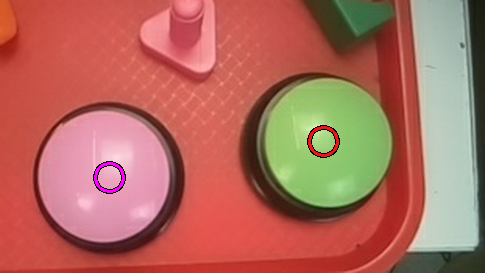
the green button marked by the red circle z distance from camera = 27.4 centimetres
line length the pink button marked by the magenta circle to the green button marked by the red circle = 11.4 centimetres
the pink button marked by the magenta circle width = 7.6 centimetres
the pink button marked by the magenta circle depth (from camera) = 26.3 centimetres
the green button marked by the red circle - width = 7.6 centimetres
